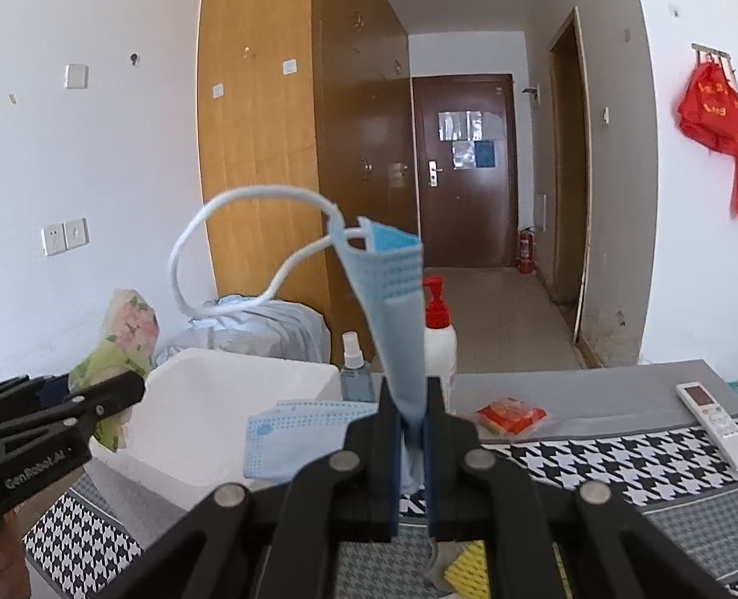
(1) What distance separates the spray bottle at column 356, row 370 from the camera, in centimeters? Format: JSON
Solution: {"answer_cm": 44.9}
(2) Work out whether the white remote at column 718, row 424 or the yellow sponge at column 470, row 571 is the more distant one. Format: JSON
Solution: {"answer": "white remote"}
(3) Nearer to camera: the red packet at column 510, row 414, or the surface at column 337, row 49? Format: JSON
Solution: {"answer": "red packet at column 510, row 414"}
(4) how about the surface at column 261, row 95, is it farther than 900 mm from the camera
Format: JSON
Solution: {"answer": true}
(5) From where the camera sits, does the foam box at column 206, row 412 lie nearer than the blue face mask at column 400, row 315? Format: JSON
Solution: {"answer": false}
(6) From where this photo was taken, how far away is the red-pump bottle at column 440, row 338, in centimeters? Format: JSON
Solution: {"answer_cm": 38.5}
